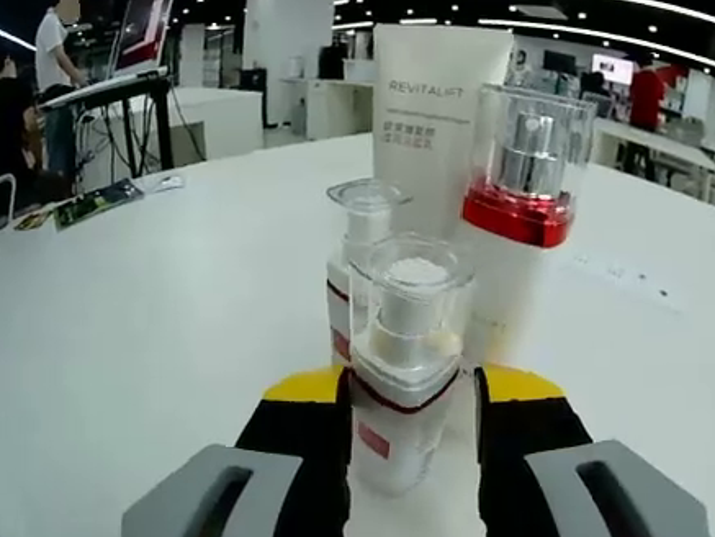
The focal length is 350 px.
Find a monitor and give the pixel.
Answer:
(131, 28)

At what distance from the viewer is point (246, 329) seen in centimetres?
24.5

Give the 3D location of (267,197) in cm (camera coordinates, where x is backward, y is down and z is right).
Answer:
(-45.9, -9.4, -12.5)

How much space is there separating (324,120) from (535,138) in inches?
152.66

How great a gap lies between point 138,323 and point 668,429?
38.7 centimetres

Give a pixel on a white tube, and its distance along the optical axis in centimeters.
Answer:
[437,133], 11.8 centimeters

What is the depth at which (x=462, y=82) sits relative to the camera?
0.108 meters

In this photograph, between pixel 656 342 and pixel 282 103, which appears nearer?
pixel 656 342

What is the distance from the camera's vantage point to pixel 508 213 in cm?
9.6

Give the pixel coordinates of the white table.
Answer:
(115, 372)

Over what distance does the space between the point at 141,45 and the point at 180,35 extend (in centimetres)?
580.5

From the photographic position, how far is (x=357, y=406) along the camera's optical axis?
11.0 centimetres

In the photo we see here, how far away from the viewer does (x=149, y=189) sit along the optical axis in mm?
484

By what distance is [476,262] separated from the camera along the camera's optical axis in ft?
0.360

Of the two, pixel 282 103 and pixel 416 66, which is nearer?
pixel 416 66

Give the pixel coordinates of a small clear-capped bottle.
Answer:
(364, 241)

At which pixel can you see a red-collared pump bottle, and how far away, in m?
[524,225], 0.094 m

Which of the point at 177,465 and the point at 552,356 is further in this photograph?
the point at 552,356

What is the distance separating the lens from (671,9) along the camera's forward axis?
6.502 feet

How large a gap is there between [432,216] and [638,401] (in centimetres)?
19.5

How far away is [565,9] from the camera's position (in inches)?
145.47

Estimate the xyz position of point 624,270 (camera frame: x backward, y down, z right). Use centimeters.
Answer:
(-29.7, 1.3, 28.7)
